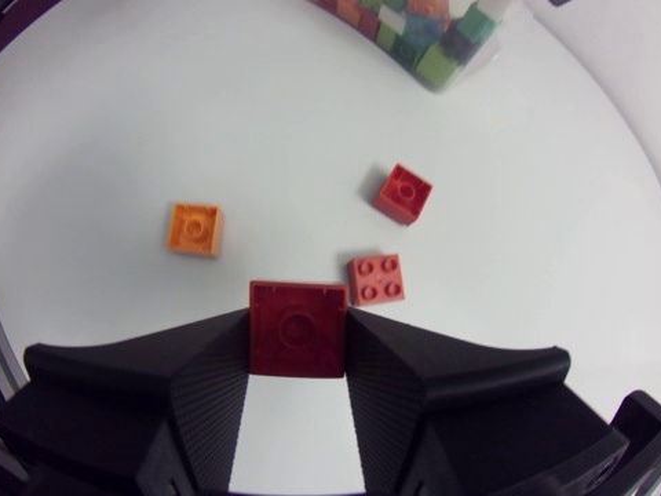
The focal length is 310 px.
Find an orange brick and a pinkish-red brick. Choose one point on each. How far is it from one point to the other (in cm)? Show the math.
Orange brick: at (194, 229), depth ≈ 20.2 cm
Pinkish-red brick: at (376, 277), depth ≈ 19.6 cm
Gap in the image plane ≈ 12.4 cm
Depth gap = 20.2 − 19.6 = 0.6 cm
Distance = √(gap in the image plane² + depth gap²) = √(12.4² + 0.6²) = 12.4 cm
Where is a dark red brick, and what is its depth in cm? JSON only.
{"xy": [296, 328], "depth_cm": 10.0}
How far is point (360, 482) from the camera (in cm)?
17.2
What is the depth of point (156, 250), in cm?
21.0
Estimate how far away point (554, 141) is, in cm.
26.7
